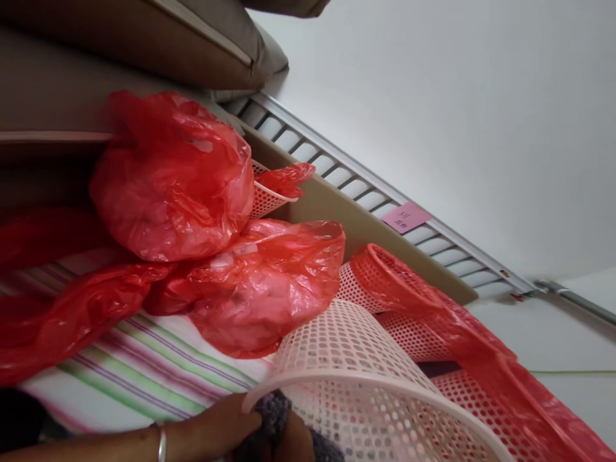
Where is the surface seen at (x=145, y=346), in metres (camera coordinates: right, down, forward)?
(-0.247, 0.237, 0.264)

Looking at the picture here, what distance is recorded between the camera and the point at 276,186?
521 mm

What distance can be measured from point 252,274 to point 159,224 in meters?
0.19

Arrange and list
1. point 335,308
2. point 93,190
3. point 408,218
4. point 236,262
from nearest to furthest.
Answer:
point 93,190 → point 236,262 → point 335,308 → point 408,218

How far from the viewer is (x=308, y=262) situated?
41.1cm

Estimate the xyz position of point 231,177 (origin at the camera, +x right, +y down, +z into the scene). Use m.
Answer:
(-0.114, -0.106, 0.285)

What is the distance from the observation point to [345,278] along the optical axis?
2.464 feet

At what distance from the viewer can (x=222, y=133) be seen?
0.20 meters

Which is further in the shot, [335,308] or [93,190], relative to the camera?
[335,308]

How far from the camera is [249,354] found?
15.06 inches

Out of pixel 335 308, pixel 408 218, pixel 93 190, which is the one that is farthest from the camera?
pixel 408 218

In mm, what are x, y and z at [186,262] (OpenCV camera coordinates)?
(-214, 76, 323)

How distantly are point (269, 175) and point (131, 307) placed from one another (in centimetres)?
46.9

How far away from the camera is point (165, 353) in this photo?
0.913ft

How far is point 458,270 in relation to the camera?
4.061 feet

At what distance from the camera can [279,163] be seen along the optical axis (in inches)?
28.49

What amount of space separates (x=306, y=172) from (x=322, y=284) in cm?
35.2

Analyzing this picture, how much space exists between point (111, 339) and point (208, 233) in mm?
251

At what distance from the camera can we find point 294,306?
0.37 meters

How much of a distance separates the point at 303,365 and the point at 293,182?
46.6 cm

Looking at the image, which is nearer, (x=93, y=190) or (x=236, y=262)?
(x=93, y=190)

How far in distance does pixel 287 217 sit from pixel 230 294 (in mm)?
543
